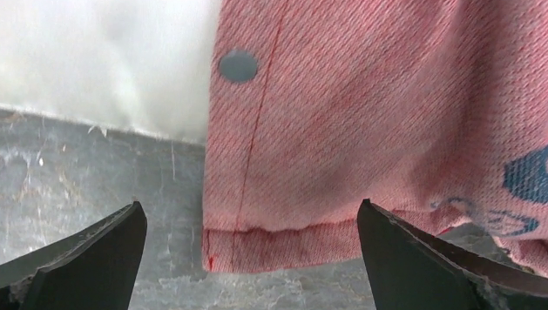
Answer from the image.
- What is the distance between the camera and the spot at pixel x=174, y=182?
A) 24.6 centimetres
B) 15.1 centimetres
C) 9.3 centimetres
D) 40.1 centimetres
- A)
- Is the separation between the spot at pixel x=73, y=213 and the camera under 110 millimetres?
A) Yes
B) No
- B)
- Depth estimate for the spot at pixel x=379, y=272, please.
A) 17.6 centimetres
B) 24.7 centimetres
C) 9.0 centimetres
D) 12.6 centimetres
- D)
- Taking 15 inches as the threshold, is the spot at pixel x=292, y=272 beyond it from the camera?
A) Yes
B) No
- B)
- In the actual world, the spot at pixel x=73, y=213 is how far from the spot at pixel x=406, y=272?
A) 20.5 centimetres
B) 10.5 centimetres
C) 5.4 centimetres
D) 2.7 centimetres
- A)
